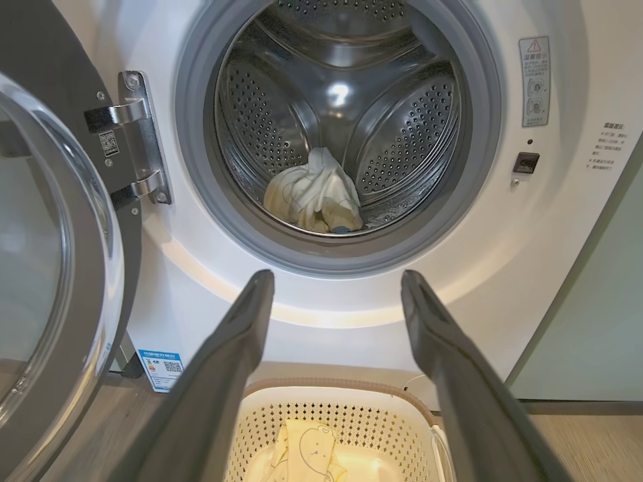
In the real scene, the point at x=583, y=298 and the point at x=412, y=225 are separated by 25 cm, point to point.
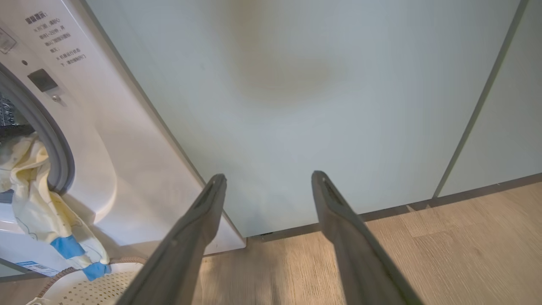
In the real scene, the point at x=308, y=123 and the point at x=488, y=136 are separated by 32 cm, point to point.
